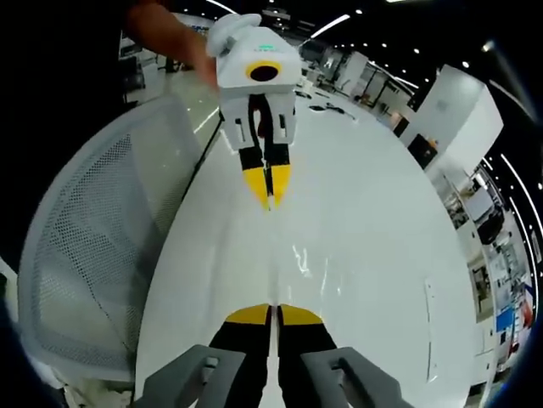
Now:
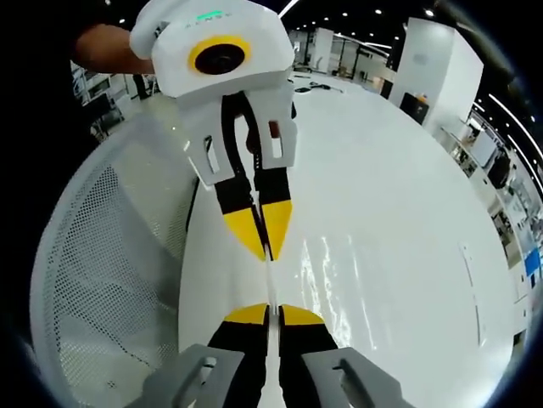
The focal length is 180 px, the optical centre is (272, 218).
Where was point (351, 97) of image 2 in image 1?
[362, 126]
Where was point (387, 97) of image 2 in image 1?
[398, 134]
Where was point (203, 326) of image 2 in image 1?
[170, 295]
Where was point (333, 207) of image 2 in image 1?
[310, 222]
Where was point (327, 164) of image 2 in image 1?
[316, 183]
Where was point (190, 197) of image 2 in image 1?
[188, 179]
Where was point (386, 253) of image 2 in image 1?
[349, 274]
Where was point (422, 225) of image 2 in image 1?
[392, 259]
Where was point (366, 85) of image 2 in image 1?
[383, 117]
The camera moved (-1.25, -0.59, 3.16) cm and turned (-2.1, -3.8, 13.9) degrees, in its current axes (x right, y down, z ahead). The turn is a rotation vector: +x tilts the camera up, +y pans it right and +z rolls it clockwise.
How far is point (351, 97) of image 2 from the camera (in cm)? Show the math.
Same point in image 1: (362, 126)
Lens distortion: too large to triangulate
Depth by eye ~ 77.4 cm
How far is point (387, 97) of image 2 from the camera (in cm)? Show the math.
Same point in image 1: (398, 134)
Lens distortion: too large to triangulate
Depth by eye ~ 205.5 cm
